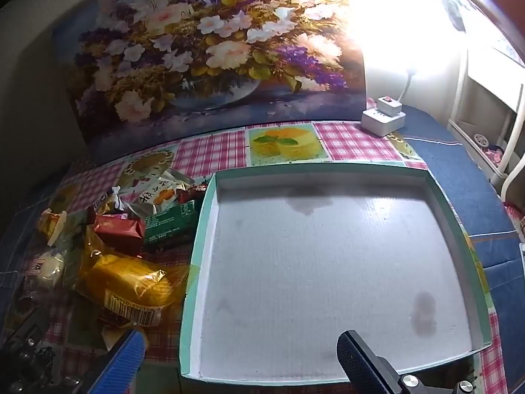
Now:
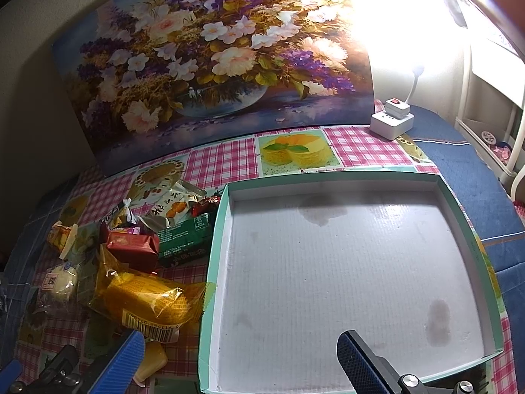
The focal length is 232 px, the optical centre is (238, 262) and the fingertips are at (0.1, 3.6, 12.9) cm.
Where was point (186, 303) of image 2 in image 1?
[168, 285]
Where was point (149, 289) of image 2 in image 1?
[132, 270]
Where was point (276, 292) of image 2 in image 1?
[259, 279]
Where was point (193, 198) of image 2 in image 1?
[181, 186]
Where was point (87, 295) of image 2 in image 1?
[73, 280]
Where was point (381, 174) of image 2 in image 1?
[369, 167]
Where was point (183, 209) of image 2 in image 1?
[171, 197]
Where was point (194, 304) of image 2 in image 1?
[177, 287]
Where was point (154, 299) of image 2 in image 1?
[136, 280]
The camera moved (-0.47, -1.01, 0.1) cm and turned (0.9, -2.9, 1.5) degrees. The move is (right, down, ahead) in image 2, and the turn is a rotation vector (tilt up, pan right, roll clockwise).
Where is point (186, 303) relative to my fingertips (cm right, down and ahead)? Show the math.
Same point in image 1: (168, 285)
Lens distortion: small
Corrected for the turn = (168, 285) rotated by (-0.9, 2.9, -1.5) degrees = (181, 290)
Shift in y = 290 - 303 = -13 px
Pixels from centre = 290 - 262 = 28 px
Depth = (focal length * move down - pixels from centre * move ahead) / shift = (232 * (-1.01) - 28 * 0.1) / (-13) = (-234.32 - 2.8) / (-13) = -237.12 / (-13) = 18.2 cm
Right of the camera = (x - centre x) * depth / focal length = (186 - 238) * 18.2 / 232 = -4.1 cm
Down from the camera = (y - centre y) * depth / focal length = (303 - 262) * 18.2 / 232 = 3.2 cm
Offset = (right, down, depth) - fingertips = (-4.1, 3.2, 18.2) - (0.1, 3.6, 12.9) = (-4.2, -0.4, 5.3) cm
If I closed now, would that point be between the fingertips? no
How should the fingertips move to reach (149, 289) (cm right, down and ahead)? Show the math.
Same point in image 1: (132, 270)
Lens distortion: too large to triangulate
Depth by eye: about 17.8 cm
Right of the camera: about -7.3 cm
Down from the camera: about 2.2 cm
Offset = (right, down, depth) - fingertips = (-7.3, 2.2, 17.8) - (0.1, 3.6, 12.9) = (-7.4, -1.4, 4.9) cm
If I closed now, would that point be between the fingertips? no
